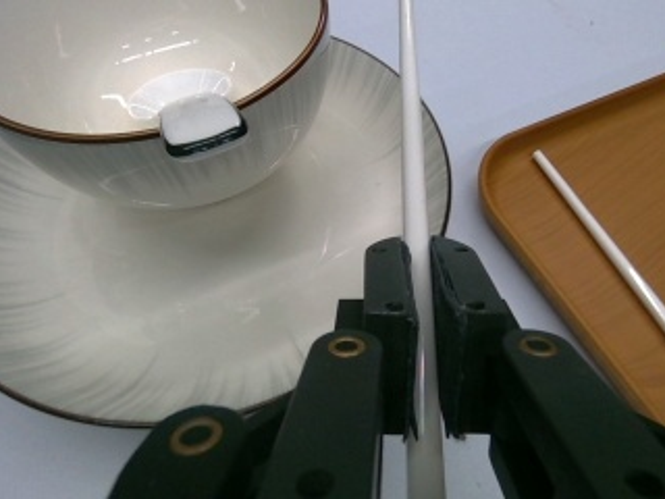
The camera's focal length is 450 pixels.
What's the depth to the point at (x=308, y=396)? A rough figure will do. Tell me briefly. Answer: I'd say 60 millimeters.
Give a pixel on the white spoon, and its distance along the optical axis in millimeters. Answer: (x=200, y=123), 99 millimeters
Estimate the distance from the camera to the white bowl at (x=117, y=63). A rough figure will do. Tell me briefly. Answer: About 183 millimeters from the camera.
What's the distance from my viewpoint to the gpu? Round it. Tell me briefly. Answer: I can't tell, because I don't see any gpu.
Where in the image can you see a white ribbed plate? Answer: (x=138, y=302)
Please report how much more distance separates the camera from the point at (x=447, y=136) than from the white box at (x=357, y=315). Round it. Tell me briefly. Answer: I don't see any white box in this image.
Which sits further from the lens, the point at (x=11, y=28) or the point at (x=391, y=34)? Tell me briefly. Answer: The point at (x=391, y=34), I'd say.
